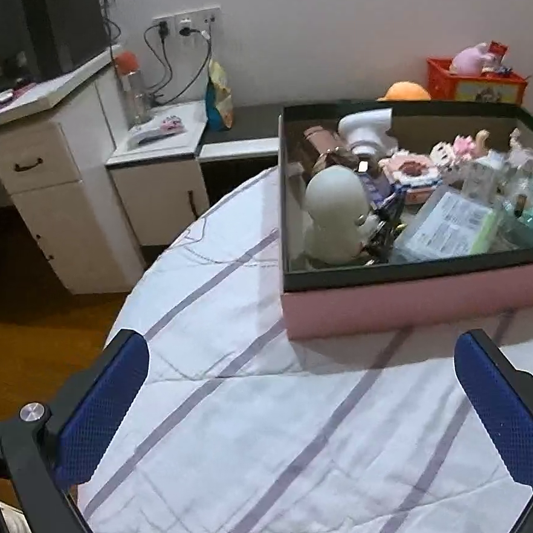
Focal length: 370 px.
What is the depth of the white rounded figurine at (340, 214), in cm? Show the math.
Actual size ≈ 4.0 cm
Edges: (309, 215), (372, 214)
Size in pixels = √((372 − 309)² + (215 − 214)²) = 63 px
Depth = focal length × actual size ÷ size in pixels = 370 × 4.0 ÷ 63 = 23.5 cm
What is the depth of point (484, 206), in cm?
25.5
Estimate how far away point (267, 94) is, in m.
1.294
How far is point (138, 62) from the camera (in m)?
1.163
